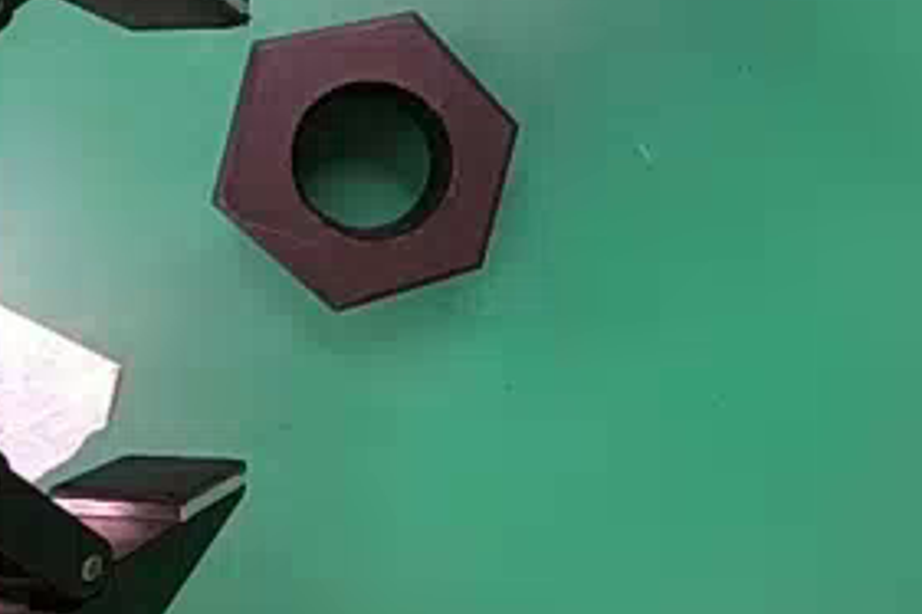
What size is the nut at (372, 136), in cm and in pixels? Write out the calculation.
Physical size ≈ 9.7 cm
Endpoints: (331, 303), (403, 13)
Size in pixels = √((403 - 331)² + (303 - 13)²) = 299 px
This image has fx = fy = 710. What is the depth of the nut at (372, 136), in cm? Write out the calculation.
Depth = focal length × physical size / size in pixels = 710 × 9.7 / 299 = 23.0 cm
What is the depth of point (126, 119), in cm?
25.3
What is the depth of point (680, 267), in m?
0.332
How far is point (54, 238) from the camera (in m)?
0.249
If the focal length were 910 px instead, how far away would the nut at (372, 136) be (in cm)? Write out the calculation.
Depth = focal length × physical size / size in pixels = 910 × 9.7 / 299 = 29.5 cm
